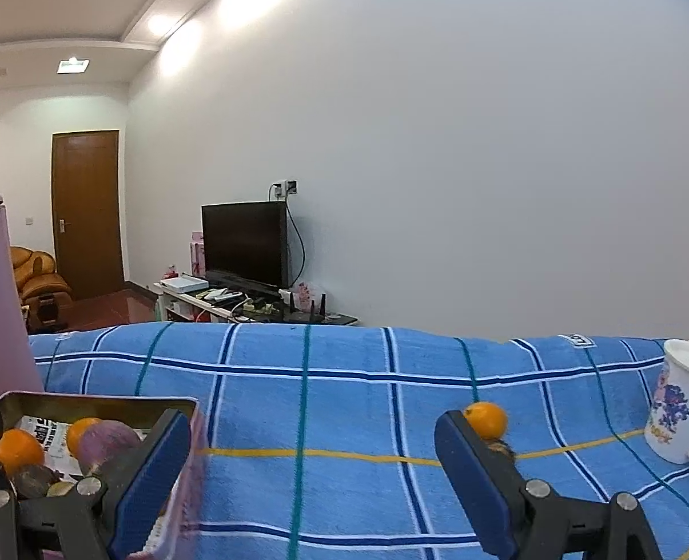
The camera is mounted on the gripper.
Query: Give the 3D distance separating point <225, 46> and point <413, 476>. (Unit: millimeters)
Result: It comes to 2770 millimeters.
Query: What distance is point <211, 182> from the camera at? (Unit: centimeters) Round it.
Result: Looks like 231 centimeters.
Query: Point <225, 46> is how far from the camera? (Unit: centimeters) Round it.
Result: Depth: 206 centimeters.
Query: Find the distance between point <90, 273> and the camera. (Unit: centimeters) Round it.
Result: I'd estimate 340 centimeters.
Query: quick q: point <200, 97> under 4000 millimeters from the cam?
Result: yes
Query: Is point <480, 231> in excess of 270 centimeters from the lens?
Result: no
